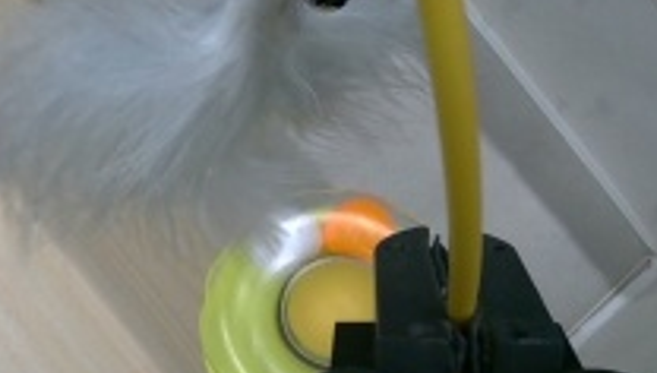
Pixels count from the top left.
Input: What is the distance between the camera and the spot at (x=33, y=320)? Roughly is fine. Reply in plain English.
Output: Along the camera's viewing axis, the spot at (x=33, y=320) is 47 cm out.
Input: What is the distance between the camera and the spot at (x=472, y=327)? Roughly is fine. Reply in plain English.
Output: Along the camera's viewing axis, the spot at (x=472, y=327) is 8 cm out.
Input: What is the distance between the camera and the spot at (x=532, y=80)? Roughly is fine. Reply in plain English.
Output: Along the camera's viewing axis, the spot at (x=532, y=80) is 55 cm out.
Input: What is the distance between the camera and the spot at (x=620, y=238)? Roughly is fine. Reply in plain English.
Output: Along the camera's viewing axis, the spot at (x=620, y=238) is 52 cm out.
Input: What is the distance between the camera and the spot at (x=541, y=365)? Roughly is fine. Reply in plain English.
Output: Along the camera's viewing axis, the spot at (x=541, y=365) is 8 cm out.
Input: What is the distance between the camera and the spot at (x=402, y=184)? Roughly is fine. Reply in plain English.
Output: Along the camera's viewing axis, the spot at (x=402, y=184) is 52 cm out.
